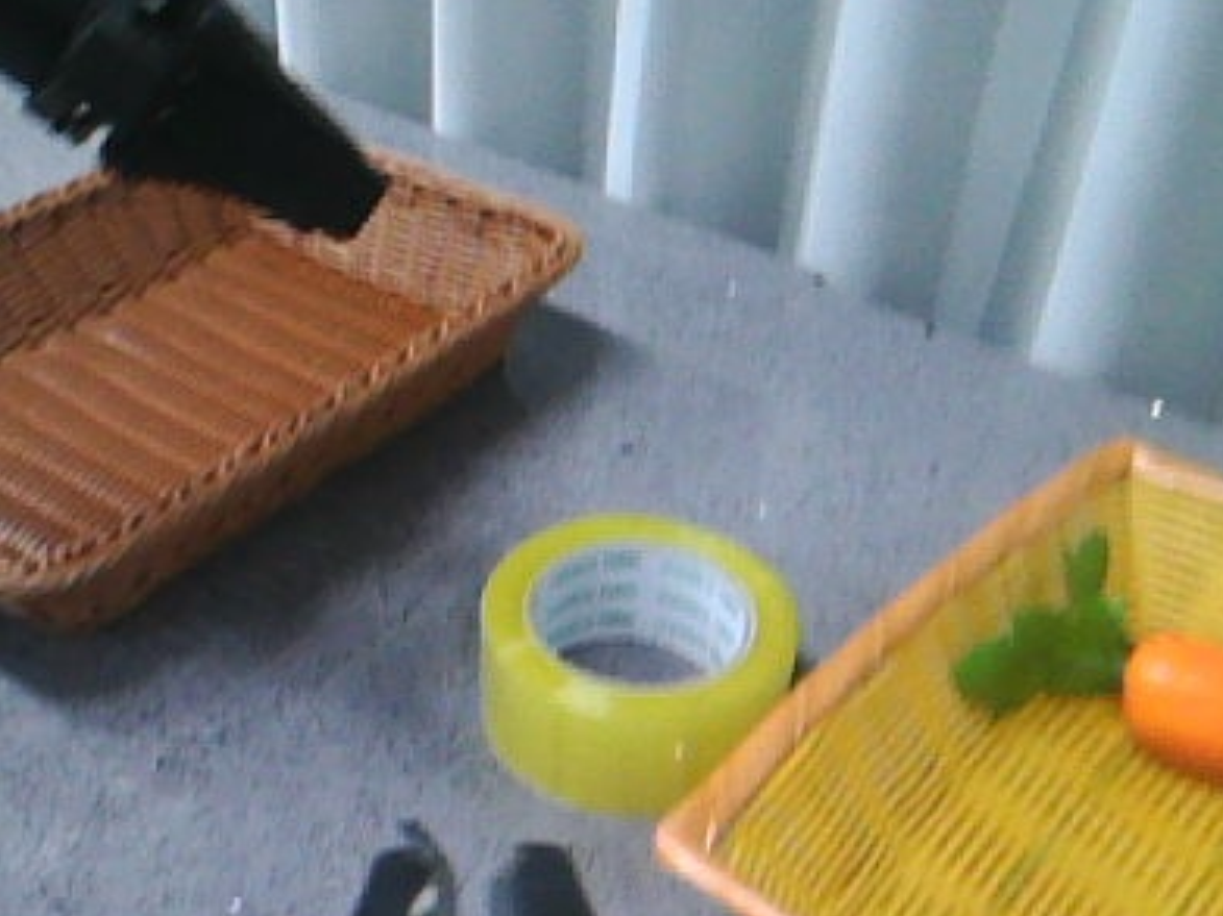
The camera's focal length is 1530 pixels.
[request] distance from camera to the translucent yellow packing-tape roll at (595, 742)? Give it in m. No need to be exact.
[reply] 0.51 m
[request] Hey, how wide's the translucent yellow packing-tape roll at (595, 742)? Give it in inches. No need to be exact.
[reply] 4 in
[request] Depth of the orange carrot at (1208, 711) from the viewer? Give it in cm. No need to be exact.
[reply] 51 cm
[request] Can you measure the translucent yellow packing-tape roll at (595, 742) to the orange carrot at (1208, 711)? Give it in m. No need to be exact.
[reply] 0.20 m
